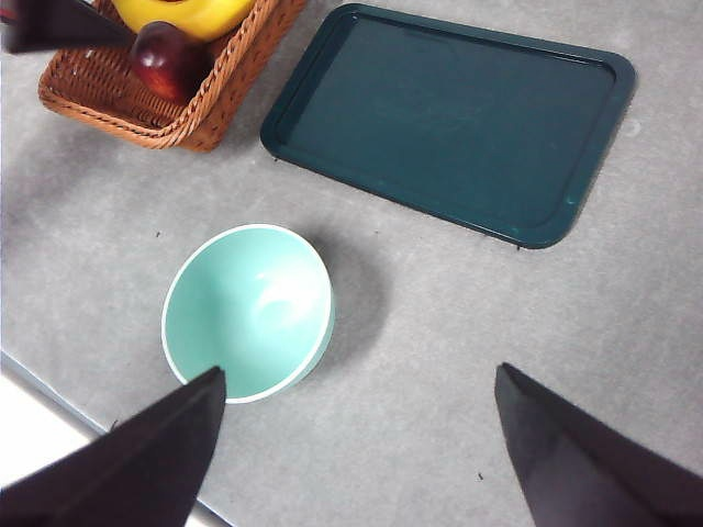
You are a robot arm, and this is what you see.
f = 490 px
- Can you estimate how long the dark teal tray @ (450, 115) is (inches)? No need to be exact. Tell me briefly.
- The object referred to as the dark teal tray @ (450, 115) is roughly 11 in long.
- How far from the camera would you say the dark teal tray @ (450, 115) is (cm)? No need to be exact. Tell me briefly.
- From where the picture was taken, the dark teal tray @ (450, 115) is about 39 cm away.
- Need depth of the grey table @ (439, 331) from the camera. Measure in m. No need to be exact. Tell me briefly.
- The grey table @ (439, 331) sits 0.34 m from the camera.
